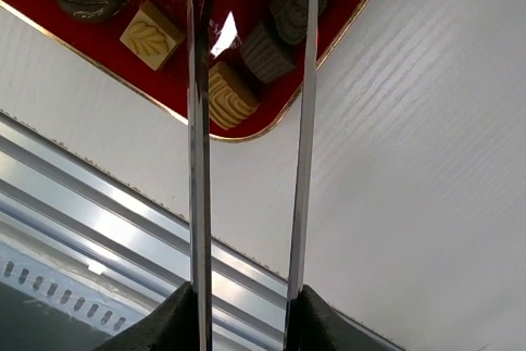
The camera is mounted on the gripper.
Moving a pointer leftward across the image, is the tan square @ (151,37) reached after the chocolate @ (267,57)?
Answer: yes
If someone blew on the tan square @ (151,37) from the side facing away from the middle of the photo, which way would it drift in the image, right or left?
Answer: right
